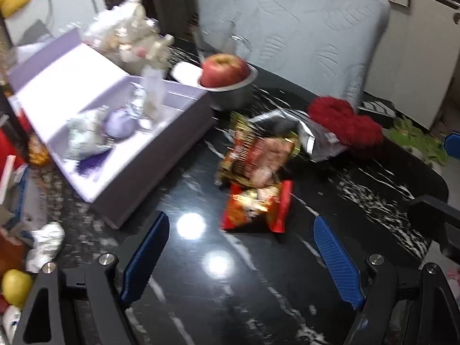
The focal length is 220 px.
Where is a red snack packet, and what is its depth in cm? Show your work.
Position in the image: (269, 202)
Opposite edges: (227, 203), (289, 207)
Span in pixels = sqrt((289 - 227)^2 + (207 - 203)^2) = 62 px
True span ≈ 6.1 cm
Depth = focal length * true span / span in pixels = 220 * 6.1 / 62 = 21.6 cm
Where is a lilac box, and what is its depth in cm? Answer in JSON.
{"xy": [65, 79], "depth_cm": 34.9}
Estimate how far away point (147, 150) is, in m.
0.246
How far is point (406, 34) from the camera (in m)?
0.948
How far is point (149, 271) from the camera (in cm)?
8.1
